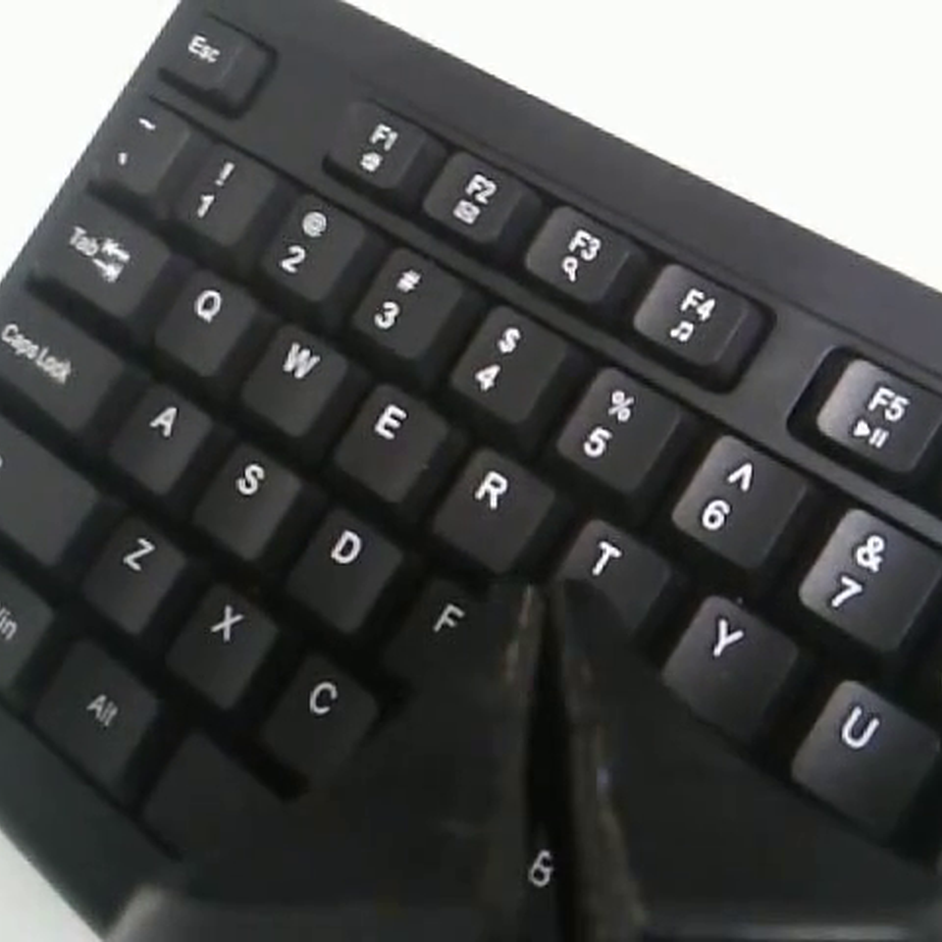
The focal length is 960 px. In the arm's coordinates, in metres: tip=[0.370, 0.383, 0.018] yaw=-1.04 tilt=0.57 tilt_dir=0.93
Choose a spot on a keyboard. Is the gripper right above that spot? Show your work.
Keyboard: pixel (358, 342)
Going straight down, the gripper lands at: (563, 694)
Offset right in the picture ≈ -0.034 m
Offset up in the picture ≈ 0.051 m
Picture right, in the arm's axes = (cos(yaw), sin(yaw)) = (cos(-1.04), sin(-1.04)) = (0.506, -0.862)
Picture up, in the arm's axes = (-sin(yaw), cos(yaw)) = (0.862, 0.506)
Move = offset right × picture right + offset up × picture up = -0.034 × (0.506, -0.862) + 0.051 × (0.862, 0.506) = (0.027, 0.055) m
Target = tip + move = (0.370, 0.383) + (0.027, 0.055) = (0.397, 0.438) m
Distance to move = √(0.027² + 0.055²) = 0.061 m
Lined up (within 0.02 m)? 0.061 ≥ 0.02, so no
